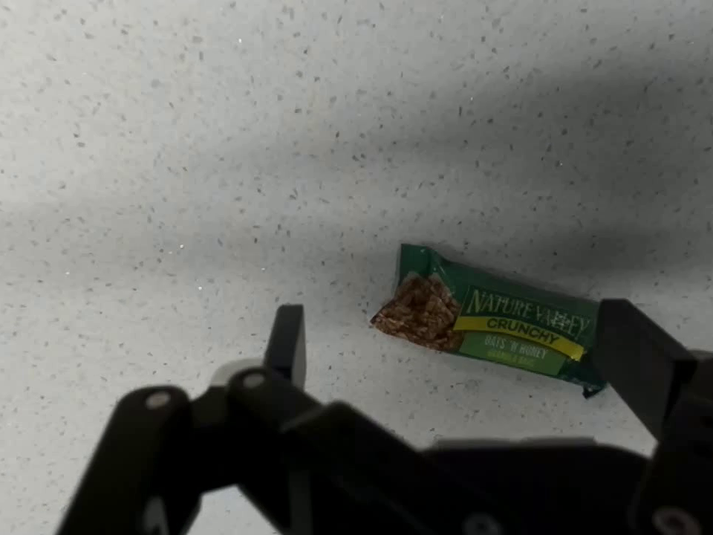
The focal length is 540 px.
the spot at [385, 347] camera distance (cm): 29.7
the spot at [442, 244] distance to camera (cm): 27.1
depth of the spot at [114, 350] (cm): 29.4
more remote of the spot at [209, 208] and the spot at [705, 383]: spot at [209, 208]
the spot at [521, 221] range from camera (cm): 26.7
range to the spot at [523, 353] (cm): 26.9
